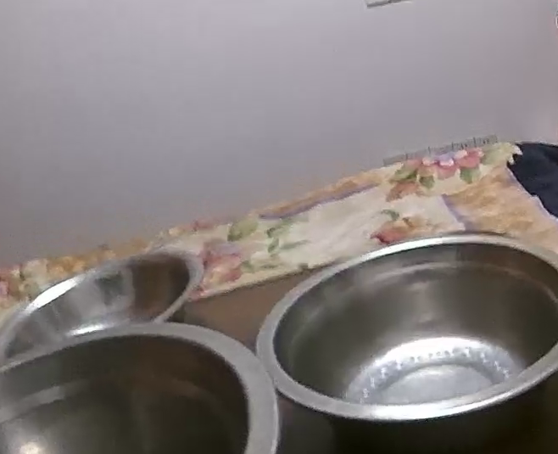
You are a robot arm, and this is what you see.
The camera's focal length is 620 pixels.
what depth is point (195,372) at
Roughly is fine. 20 centimeters
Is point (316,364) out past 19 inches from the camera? no
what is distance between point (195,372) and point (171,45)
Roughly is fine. 193 centimeters
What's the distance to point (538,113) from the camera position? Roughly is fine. 206 centimeters
